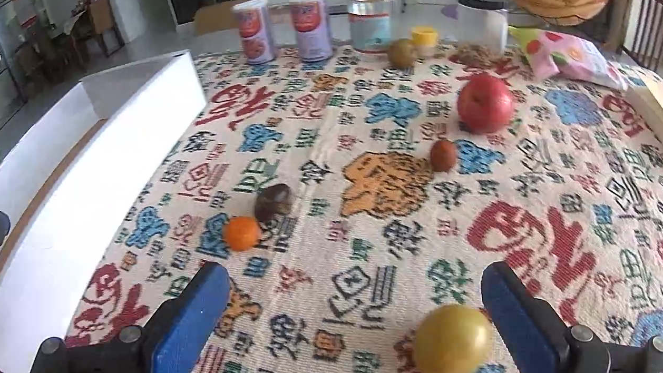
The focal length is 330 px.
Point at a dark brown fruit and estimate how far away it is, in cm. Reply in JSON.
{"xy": [273, 202], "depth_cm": 28.2}
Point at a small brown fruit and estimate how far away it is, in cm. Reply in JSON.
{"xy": [442, 155], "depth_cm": 30.8}
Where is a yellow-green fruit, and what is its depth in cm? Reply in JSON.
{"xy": [451, 342], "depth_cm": 16.4}
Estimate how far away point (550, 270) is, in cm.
22.5
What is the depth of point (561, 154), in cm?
32.1
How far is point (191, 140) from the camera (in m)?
0.42
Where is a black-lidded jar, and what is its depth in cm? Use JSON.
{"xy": [483, 20], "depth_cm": 43.5}
